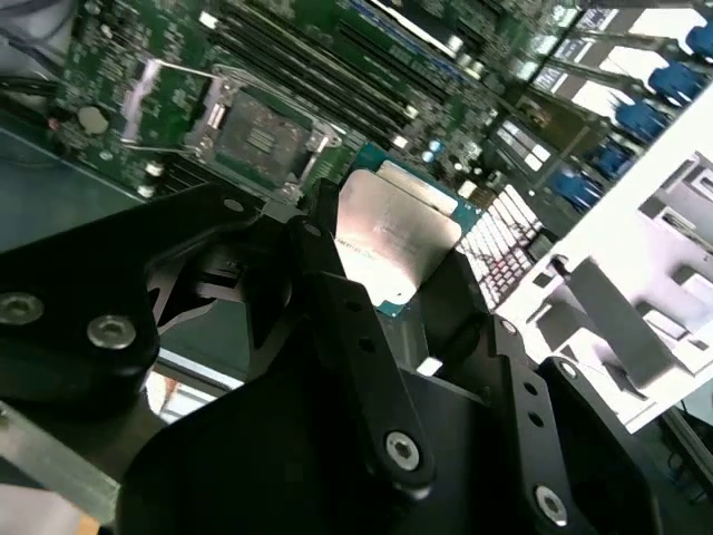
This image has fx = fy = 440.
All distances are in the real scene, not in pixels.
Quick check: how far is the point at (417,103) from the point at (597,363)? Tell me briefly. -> It's about 337 mm.
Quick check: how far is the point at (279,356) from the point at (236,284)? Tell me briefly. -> It's about 22 mm.
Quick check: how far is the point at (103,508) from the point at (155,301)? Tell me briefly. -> It's about 40 mm.
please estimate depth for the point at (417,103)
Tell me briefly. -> Roughly 319 mm from the viewpoint.
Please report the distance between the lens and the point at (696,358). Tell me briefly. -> 461 mm from the camera.
